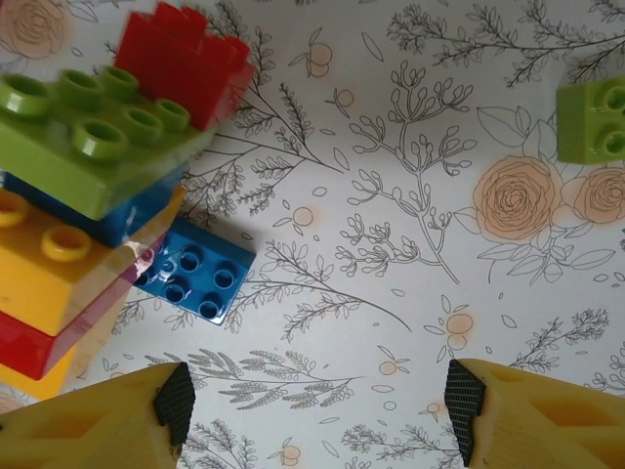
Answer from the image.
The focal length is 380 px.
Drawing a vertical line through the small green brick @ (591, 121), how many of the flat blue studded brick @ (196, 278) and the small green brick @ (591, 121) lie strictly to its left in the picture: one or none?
One
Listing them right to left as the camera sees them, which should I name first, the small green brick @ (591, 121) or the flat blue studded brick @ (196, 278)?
The small green brick
